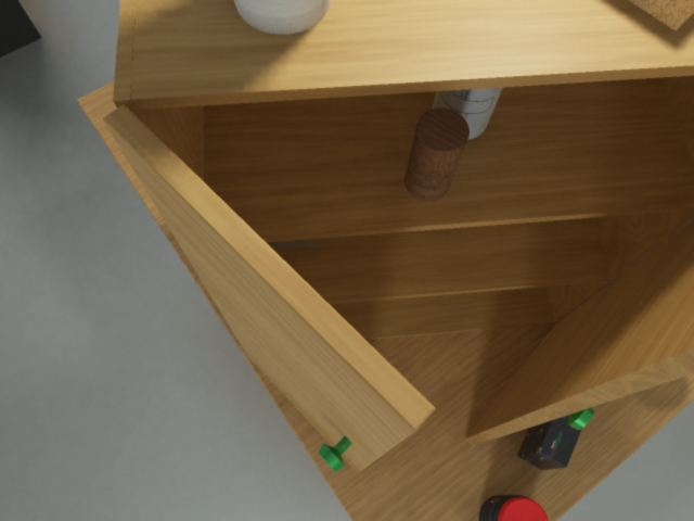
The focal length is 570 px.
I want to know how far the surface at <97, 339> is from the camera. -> 147.6 centimetres
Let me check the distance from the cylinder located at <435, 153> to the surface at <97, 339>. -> 129.6 centimetres
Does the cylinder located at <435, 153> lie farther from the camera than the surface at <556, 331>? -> nope
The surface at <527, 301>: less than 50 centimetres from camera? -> nope
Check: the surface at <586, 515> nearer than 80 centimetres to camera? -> nope
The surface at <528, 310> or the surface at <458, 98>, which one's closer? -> the surface at <458, 98>
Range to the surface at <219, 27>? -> 32.6 centimetres
